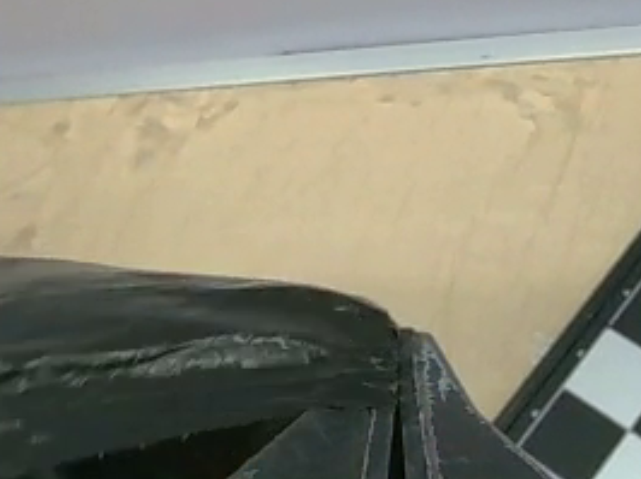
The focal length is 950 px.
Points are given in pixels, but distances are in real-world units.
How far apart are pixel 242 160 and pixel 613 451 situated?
0.929 feet

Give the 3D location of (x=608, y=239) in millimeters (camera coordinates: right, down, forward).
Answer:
(148, 0, 477)

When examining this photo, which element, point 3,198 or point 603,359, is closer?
point 603,359

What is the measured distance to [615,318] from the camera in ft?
1.424

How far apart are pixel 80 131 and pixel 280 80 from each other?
0.449ft

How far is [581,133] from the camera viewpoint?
1.681ft

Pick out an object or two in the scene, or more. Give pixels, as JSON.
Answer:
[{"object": "film", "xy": [102, 369]}]

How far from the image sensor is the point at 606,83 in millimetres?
524

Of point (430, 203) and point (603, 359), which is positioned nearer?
point (603, 359)

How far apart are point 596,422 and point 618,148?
0.533 feet

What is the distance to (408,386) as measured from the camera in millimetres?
116

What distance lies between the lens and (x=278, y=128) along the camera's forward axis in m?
0.582

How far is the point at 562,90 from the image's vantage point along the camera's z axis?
530mm

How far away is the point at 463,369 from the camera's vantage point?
1.535 feet

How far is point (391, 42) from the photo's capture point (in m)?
0.597

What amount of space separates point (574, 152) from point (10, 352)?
374 mm

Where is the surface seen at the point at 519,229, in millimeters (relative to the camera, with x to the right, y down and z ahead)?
(106, -5, 496)
